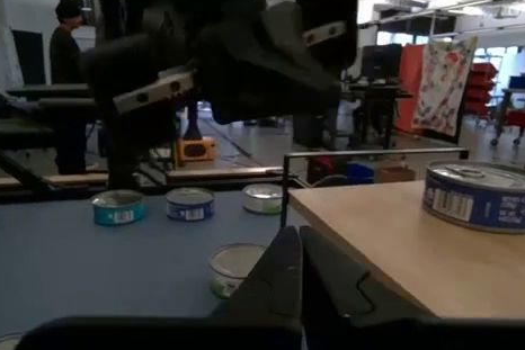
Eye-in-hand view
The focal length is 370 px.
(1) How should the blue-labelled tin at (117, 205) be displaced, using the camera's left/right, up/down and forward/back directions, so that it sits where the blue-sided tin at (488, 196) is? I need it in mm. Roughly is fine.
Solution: 384 mm right / 30 mm up / 346 mm back.
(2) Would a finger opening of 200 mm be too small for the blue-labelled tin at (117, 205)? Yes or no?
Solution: No.
